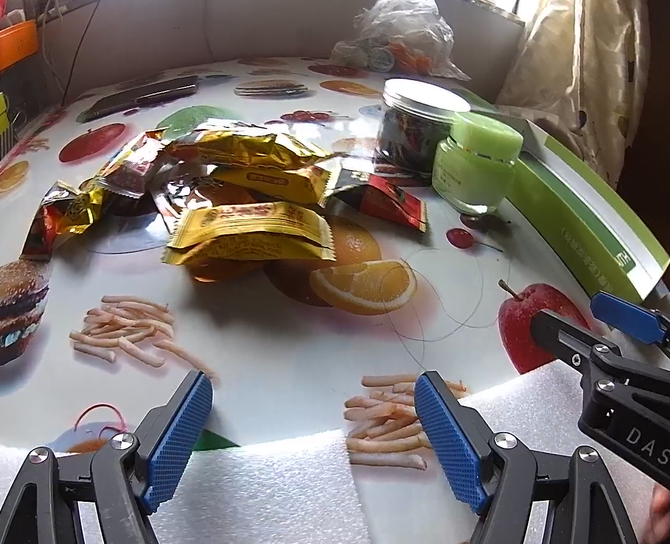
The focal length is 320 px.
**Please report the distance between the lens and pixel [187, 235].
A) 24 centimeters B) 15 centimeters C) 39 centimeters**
B

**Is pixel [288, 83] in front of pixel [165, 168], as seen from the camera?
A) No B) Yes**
A

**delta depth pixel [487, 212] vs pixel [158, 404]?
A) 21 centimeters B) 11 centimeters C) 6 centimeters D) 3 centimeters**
B

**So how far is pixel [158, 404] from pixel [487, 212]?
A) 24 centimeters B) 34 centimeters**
A

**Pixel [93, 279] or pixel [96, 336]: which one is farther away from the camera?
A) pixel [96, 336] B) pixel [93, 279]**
B

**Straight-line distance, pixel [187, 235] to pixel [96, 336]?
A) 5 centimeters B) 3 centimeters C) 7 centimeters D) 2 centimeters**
C

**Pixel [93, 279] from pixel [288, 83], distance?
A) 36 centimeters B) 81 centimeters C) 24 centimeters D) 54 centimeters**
A

